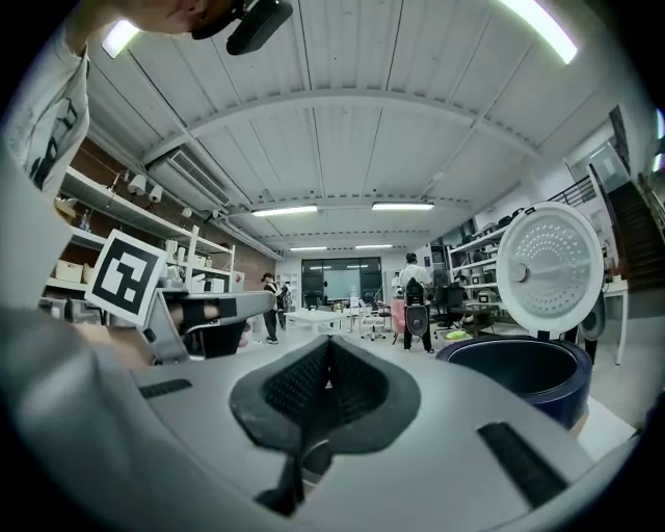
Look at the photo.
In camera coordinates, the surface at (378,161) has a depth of 79.7 in.
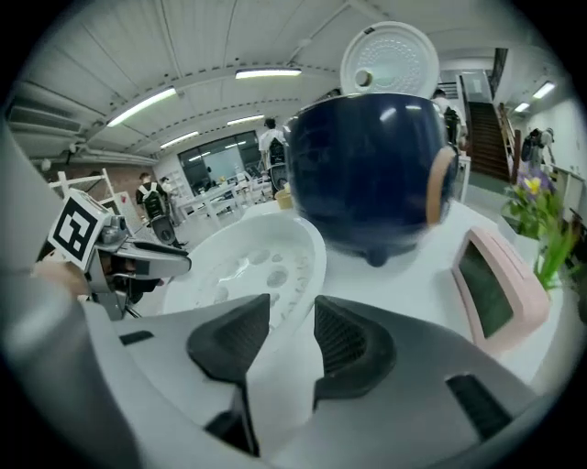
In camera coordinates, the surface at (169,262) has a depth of 5.4 in.
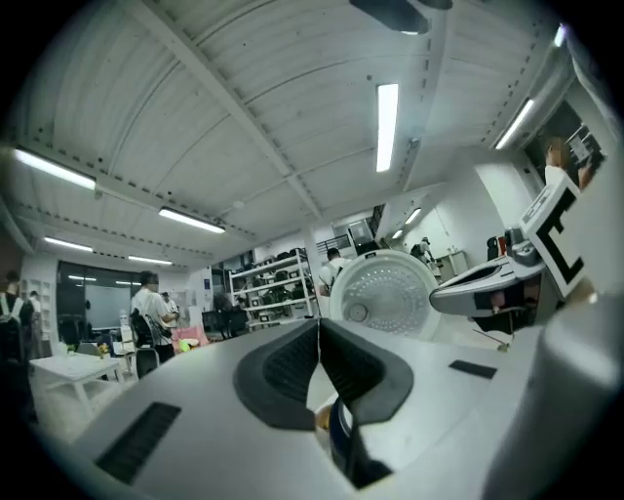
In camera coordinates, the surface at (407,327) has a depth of 11.3 in.
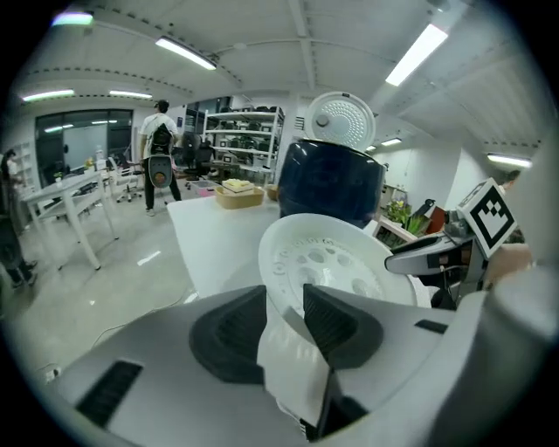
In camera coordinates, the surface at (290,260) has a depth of 5.6 in.
